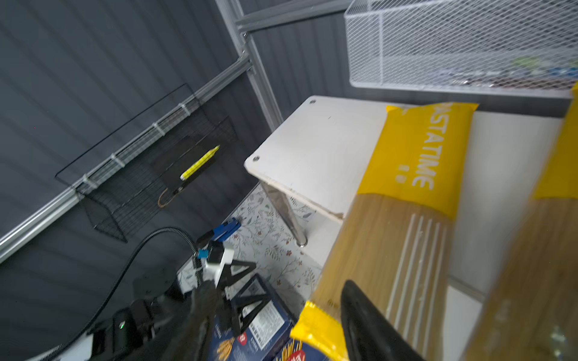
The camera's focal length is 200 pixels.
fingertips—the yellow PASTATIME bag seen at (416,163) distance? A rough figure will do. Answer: Distance is 177 mm.
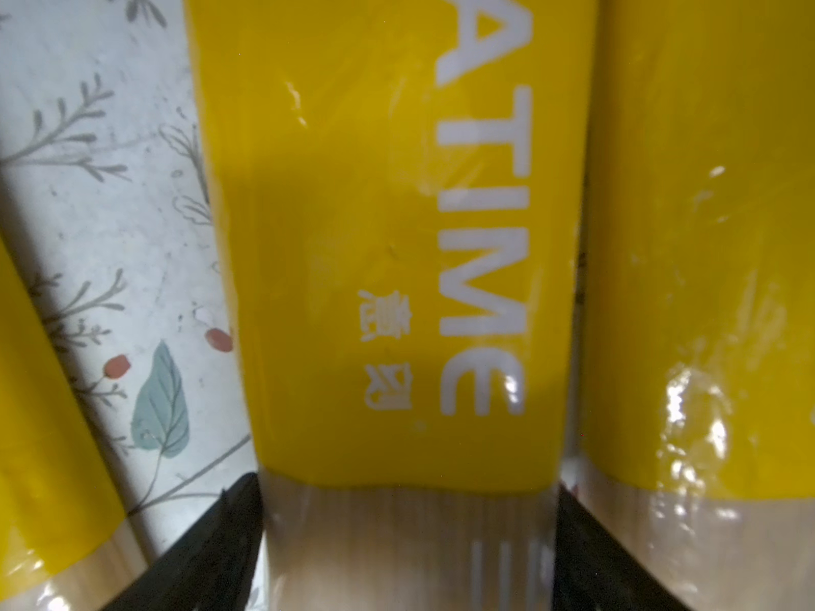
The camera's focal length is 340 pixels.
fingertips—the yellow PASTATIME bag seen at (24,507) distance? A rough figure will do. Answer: Distance is 91 mm.
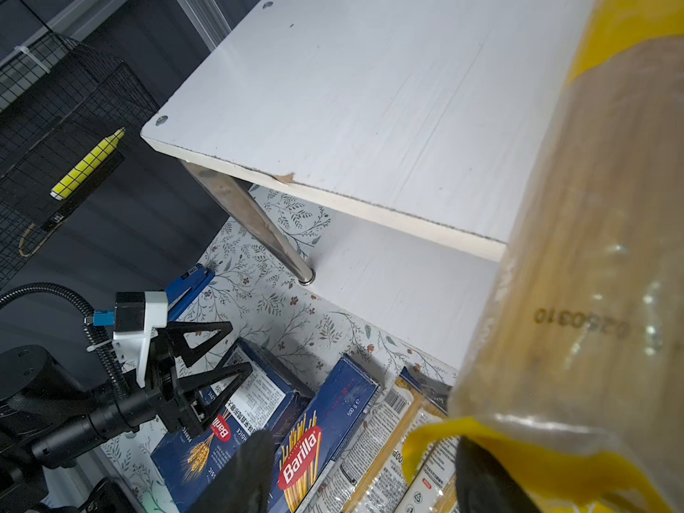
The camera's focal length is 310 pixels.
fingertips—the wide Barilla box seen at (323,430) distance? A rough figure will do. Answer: Distance is 361 mm.
